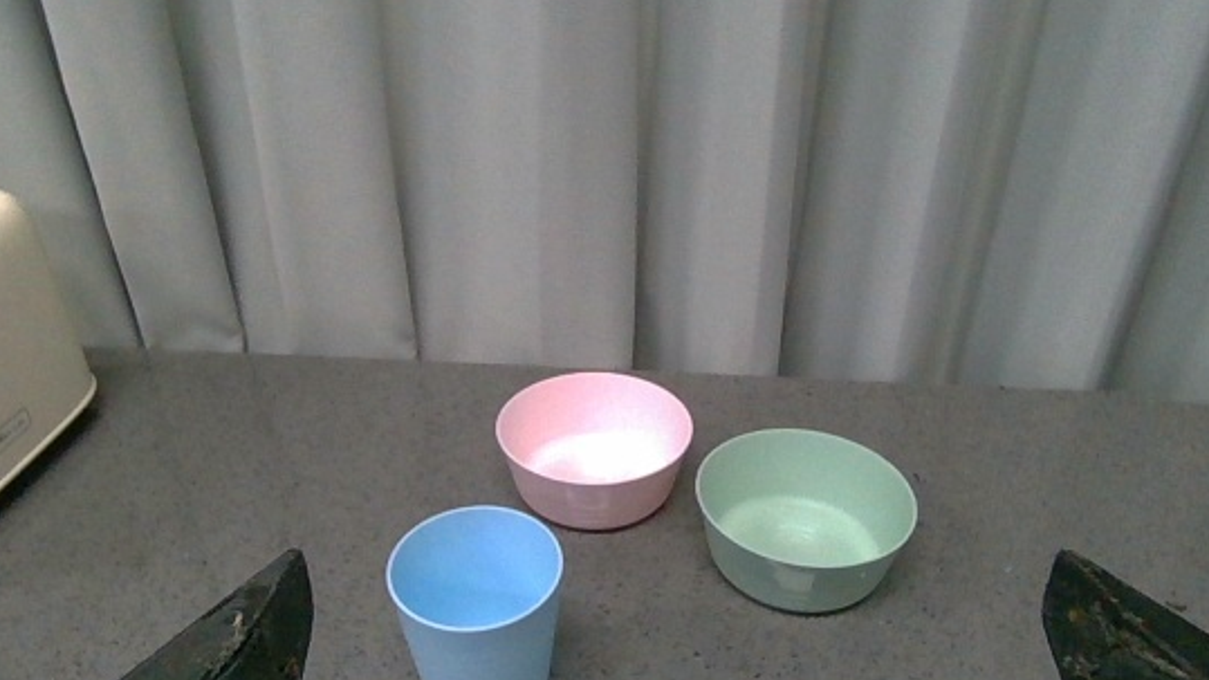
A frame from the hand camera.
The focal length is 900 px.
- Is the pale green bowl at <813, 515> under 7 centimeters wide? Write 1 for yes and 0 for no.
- 0
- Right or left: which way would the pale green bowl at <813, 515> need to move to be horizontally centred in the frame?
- left
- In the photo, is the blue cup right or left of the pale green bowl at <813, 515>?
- left
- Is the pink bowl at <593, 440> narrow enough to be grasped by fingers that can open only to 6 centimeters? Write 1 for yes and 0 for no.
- 0
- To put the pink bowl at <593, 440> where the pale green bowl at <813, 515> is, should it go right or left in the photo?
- right
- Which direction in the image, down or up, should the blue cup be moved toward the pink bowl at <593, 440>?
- up
